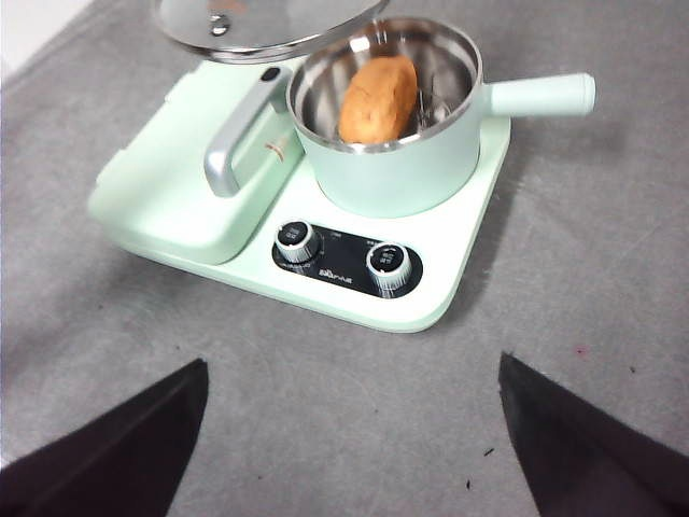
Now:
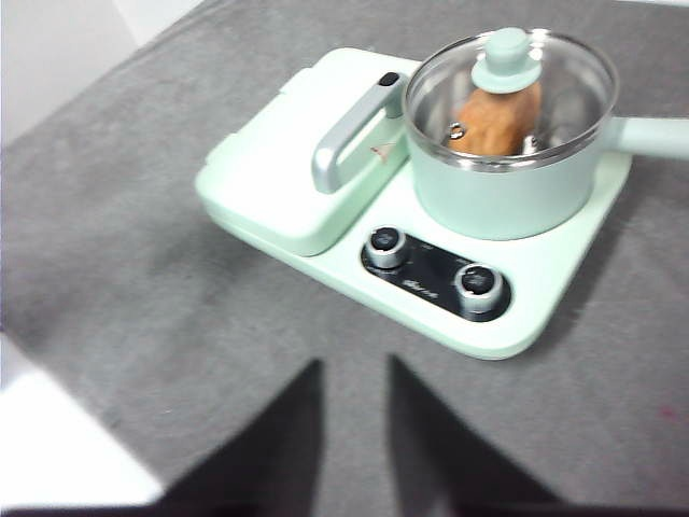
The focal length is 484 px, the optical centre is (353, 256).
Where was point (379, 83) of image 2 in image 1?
[262, 79]
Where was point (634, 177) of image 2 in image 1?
[518, 138]
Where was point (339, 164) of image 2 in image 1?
[235, 165]
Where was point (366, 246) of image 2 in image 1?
[276, 243]
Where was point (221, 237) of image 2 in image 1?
[129, 260]
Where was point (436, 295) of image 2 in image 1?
[351, 280]
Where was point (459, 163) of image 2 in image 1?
[351, 148]
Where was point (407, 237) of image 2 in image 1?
[314, 228]
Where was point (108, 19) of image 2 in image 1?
out of view
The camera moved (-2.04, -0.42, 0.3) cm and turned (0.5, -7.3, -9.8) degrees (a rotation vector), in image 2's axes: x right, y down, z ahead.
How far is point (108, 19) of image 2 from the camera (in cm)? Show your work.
Same point in image 1: out of view, so can't triangulate
Depth by eye ≈ 133.2 cm
